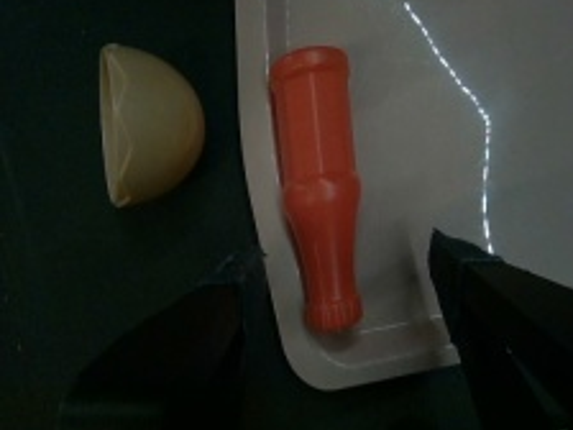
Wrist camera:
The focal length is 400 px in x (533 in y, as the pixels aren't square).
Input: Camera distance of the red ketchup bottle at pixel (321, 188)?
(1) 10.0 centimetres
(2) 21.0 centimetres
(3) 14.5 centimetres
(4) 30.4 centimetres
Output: (3) 14.5 centimetres
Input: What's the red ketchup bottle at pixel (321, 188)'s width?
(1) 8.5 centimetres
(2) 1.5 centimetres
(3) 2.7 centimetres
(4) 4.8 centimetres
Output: (3) 2.7 centimetres
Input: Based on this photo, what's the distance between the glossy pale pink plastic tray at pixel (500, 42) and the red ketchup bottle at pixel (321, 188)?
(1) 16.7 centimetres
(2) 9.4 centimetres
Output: (2) 9.4 centimetres
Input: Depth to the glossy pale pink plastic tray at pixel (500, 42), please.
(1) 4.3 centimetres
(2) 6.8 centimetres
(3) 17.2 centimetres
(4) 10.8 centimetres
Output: (3) 17.2 centimetres
